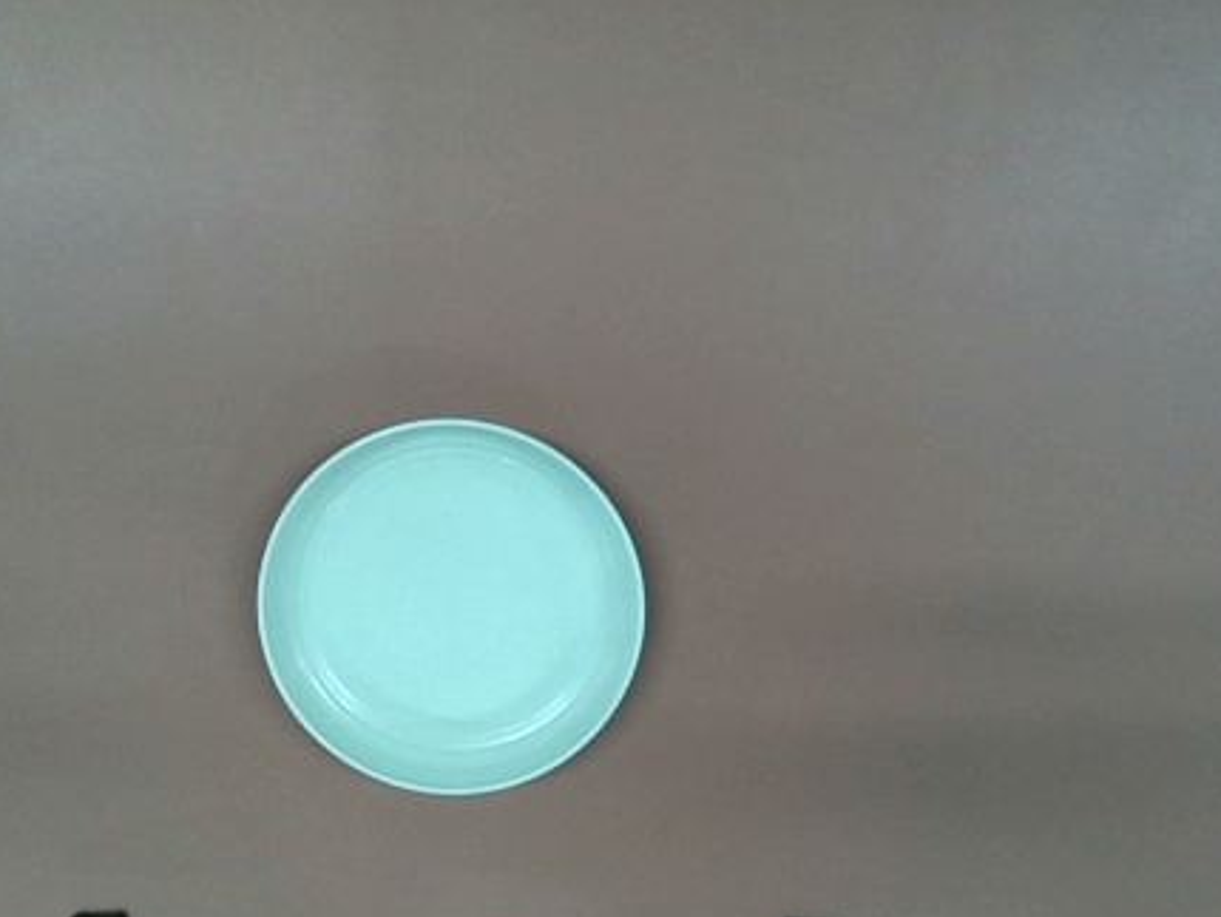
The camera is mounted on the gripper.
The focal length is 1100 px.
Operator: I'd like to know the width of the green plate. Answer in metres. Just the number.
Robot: 0.201
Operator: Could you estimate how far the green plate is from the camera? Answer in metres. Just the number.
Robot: 0.582
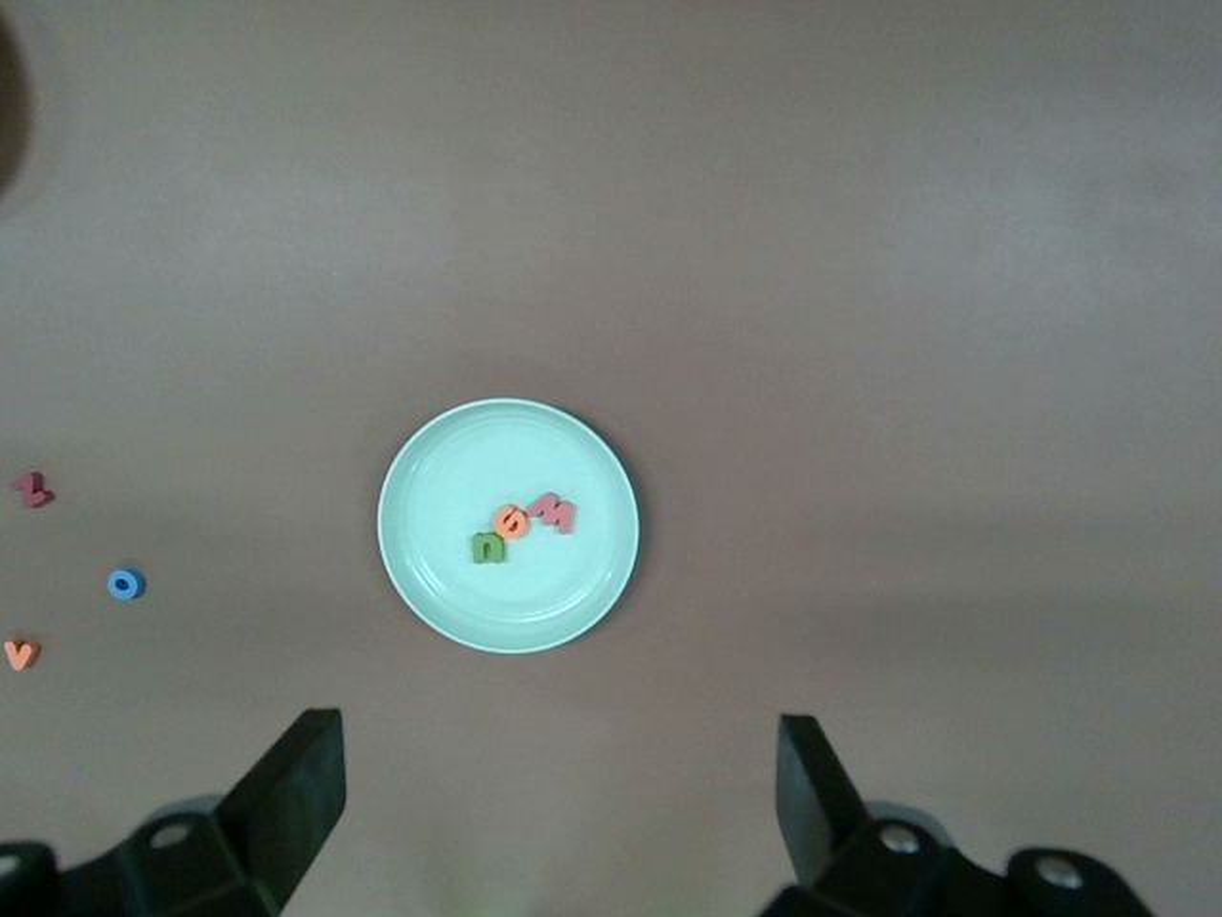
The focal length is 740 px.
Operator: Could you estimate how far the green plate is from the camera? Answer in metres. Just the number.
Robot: 0.587
